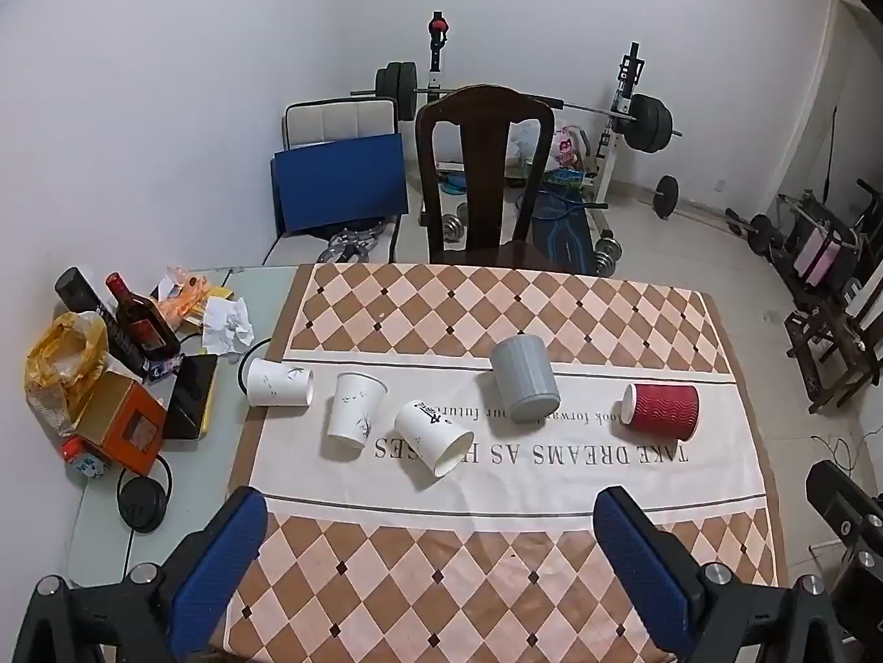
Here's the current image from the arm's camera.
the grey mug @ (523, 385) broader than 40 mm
Yes.

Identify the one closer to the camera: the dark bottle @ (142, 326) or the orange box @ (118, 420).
The orange box.

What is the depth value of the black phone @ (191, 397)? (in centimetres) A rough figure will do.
~58 cm.

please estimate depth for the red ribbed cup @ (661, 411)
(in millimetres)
~517 mm.

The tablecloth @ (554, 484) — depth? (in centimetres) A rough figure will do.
~52 cm.

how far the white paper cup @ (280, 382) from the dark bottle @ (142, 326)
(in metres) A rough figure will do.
~0.31 m.

